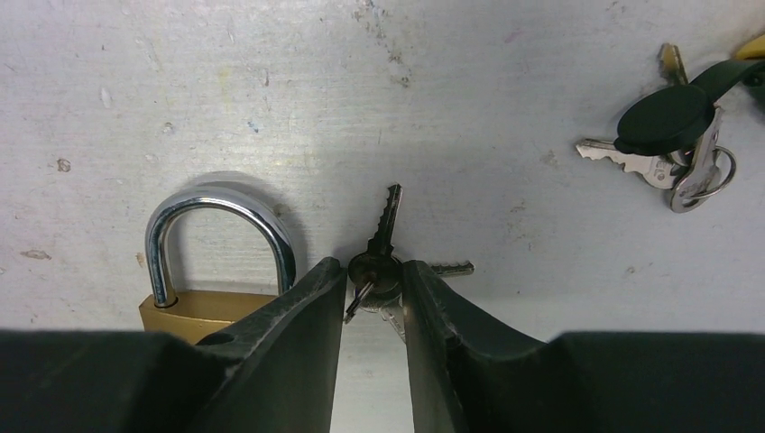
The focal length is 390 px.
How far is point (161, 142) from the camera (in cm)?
13.3
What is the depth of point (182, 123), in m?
0.13
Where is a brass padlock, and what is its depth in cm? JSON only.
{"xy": [192, 313], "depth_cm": 14.9}
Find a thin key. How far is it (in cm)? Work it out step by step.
Location: (378, 245)
Opposite edges: (379, 254), (389, 186)
Span in pixels = √((389 - 379)² + (254 - 186)²) = 69 px
Physical span ≈ 2.6 cm
Depth = focal length · physical span / span in pixels = 390 · 2.6 / 69 = 14.7 cm
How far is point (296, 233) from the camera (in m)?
0.15
